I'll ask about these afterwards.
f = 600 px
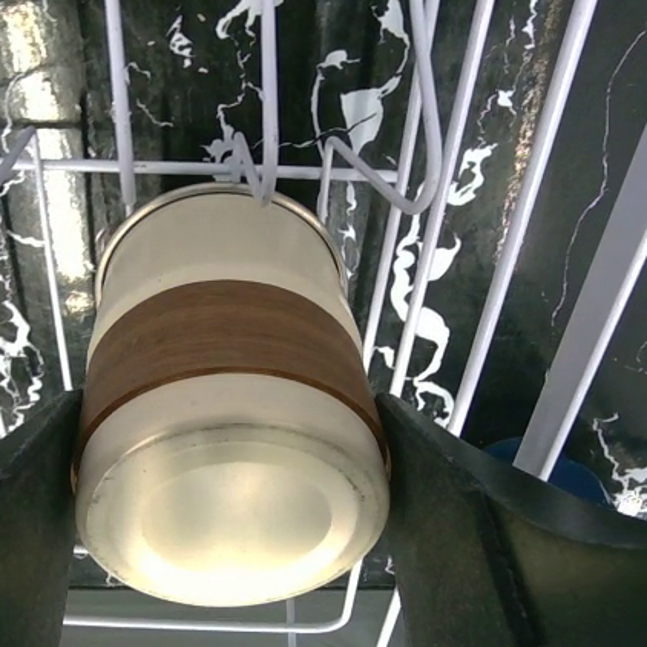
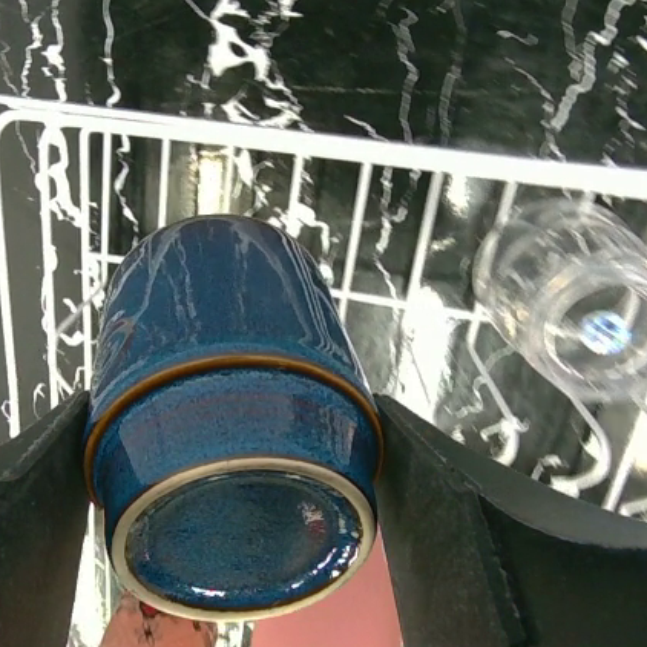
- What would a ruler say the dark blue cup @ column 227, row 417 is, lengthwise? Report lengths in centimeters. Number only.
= 9.4
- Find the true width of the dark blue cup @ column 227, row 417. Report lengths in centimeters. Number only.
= 5.6
